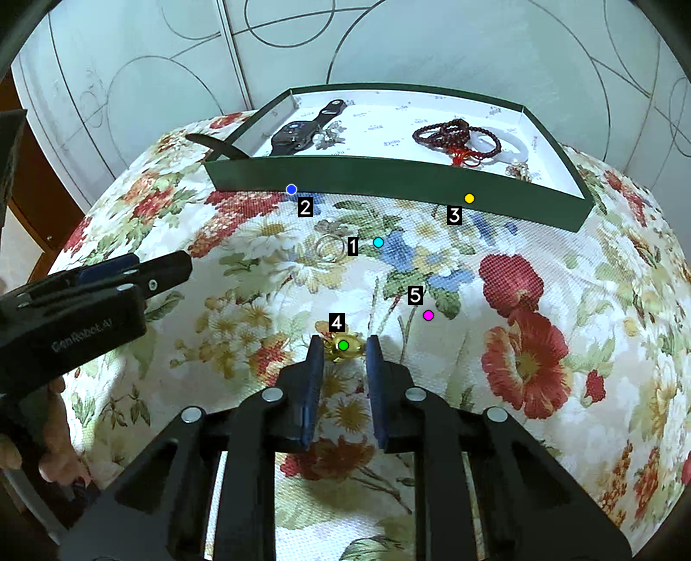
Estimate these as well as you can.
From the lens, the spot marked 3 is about 0.170 metres away.
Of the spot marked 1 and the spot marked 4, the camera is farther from the spot marked 1.
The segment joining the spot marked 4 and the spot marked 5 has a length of 0.048 metres.
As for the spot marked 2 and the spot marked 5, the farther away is the spot marked 2.
